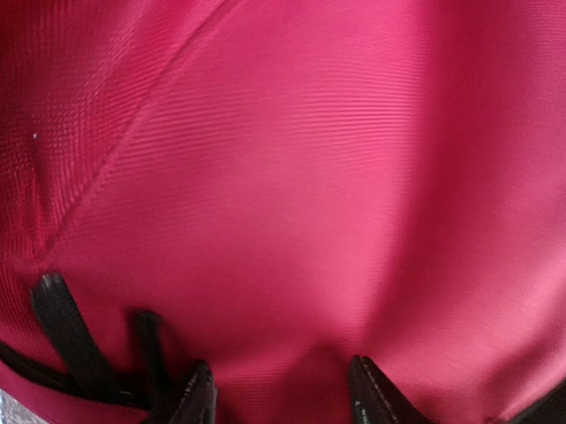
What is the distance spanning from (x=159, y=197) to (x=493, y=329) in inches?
5.56

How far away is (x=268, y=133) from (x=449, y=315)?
0.095 m

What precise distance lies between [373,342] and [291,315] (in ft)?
0.119

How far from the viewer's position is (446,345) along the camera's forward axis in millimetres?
101

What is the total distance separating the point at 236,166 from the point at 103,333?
0.182ft

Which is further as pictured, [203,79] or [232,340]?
[232,340]

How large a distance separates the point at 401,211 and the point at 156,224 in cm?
7.2

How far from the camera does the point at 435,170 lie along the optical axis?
0.089m

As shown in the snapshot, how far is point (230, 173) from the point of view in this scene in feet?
0.225

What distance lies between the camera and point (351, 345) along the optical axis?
97mm

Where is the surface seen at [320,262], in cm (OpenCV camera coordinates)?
(1.3, 1.4, 8.6)

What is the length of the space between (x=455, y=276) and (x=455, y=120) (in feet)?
0.182

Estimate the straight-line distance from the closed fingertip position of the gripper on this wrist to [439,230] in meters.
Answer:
0.073

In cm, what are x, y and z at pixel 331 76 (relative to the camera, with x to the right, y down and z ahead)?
(1.4, -3.5, 7.1)

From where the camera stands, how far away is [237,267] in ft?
0.250

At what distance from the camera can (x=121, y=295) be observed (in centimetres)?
6.6

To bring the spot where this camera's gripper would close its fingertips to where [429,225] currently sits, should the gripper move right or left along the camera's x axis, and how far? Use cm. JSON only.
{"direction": "right", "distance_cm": 5.0}

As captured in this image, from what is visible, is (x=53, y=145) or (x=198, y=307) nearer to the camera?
(x=53, y=145)

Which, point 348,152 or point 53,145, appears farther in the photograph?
point 348,152

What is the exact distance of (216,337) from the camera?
79mm

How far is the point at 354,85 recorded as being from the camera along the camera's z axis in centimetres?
7.4

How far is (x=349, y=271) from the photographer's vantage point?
0.298 feet

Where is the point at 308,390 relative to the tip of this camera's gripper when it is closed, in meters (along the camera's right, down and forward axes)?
(0.009, 0.008, 0.001)

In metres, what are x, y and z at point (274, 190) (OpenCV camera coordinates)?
(0.000, -0.006, 0.075)

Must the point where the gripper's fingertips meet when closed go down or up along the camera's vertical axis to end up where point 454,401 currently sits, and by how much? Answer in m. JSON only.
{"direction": "down", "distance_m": 0.040}
